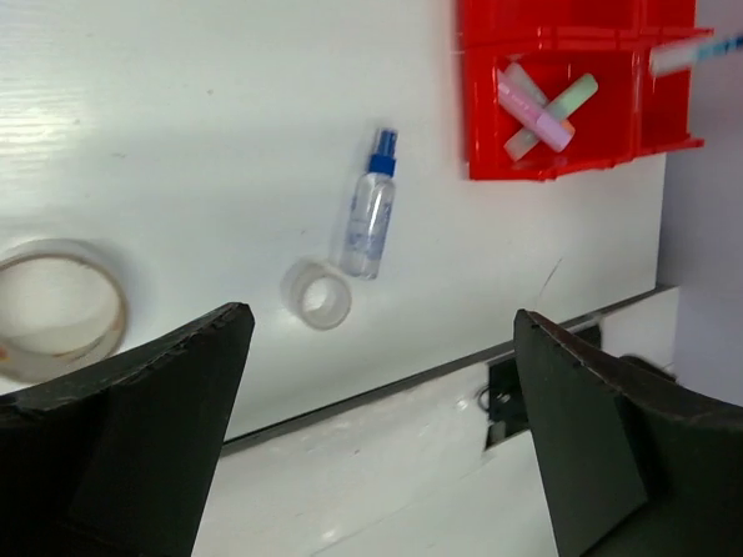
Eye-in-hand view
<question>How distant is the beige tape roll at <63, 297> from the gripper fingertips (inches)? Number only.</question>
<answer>11.3</answer>
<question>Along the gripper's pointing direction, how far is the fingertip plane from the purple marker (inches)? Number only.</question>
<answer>13.5</answer>
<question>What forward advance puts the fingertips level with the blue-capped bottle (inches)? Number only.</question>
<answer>8.9</answer>
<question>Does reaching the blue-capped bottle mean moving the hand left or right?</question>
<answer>left</answer>
